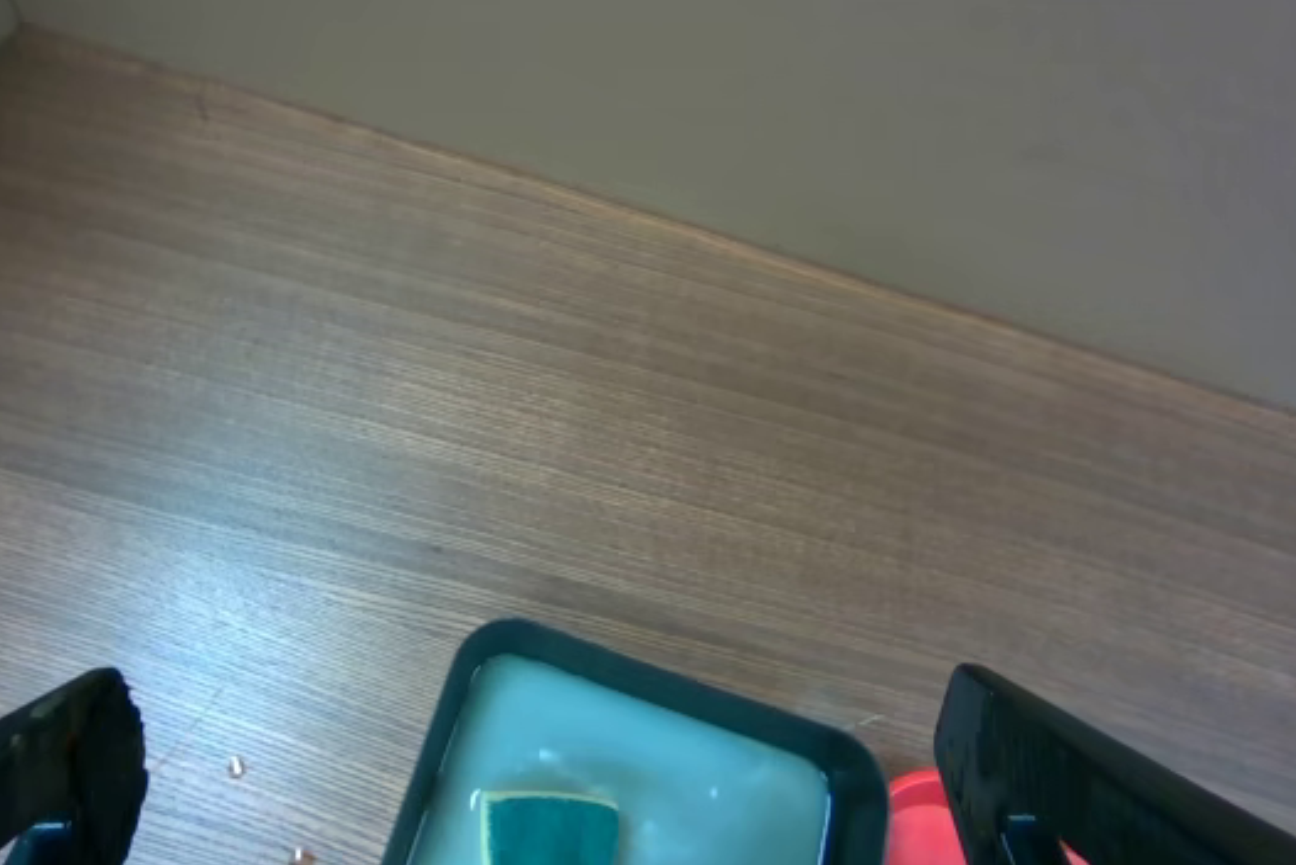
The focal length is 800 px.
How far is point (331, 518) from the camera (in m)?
0.395
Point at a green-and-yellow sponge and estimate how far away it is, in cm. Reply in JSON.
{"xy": [548, 831], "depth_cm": 31.4}
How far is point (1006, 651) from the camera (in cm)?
39.3
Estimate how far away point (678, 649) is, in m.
0.381
